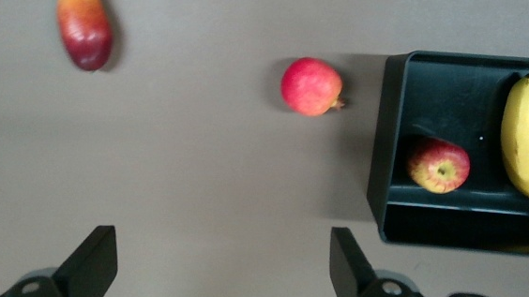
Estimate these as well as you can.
**How wide does the pinkish fruit near [310, 83] measure (centimeters)? Format: JSON**
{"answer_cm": 7.9}

**Let me know the depth of the box. Use centimeters. Format: JSON**
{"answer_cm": 51.2}

